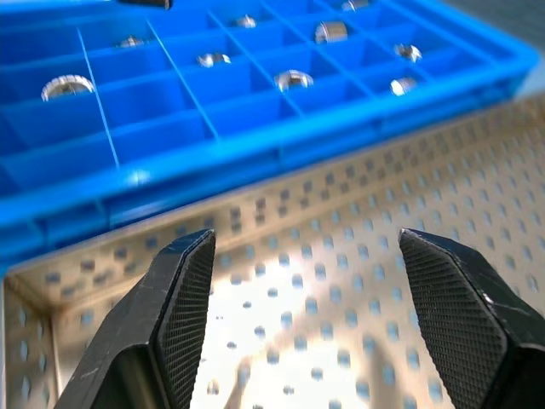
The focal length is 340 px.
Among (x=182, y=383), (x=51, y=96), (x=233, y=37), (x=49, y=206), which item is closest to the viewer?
(x=182, y=383)

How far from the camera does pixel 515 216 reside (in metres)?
0.219

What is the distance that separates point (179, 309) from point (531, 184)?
27.3 centimetres

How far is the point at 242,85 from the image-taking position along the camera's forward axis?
264 mm

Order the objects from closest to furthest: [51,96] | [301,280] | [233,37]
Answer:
[301,280] → [51,96] → [233,37]

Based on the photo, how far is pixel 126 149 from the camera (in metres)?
0.202

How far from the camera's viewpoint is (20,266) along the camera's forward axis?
5.54 inches

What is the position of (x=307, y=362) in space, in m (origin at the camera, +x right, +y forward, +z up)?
(0.019, 0.156, -0.075)

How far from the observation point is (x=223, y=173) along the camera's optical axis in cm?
17.1

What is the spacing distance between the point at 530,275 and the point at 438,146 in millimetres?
98

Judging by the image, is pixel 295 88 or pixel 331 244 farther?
pixel 295 88

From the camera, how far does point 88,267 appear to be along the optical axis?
155 millimetres

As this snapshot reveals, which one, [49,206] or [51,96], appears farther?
[51,96]

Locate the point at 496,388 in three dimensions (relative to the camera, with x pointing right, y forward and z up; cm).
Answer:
(4.2, 6.0, -3.4)

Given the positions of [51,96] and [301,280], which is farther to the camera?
[51,96]

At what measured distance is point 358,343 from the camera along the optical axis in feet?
0.533

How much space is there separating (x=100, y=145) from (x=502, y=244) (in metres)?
0.249

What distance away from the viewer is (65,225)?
0.479 ft

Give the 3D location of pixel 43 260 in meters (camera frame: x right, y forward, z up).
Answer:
(-0.094, 0.141, -0.024)

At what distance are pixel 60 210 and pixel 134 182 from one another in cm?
3.2

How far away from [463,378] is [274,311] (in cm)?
11.0

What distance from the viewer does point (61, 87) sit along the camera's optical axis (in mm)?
232

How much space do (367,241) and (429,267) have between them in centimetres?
11.7
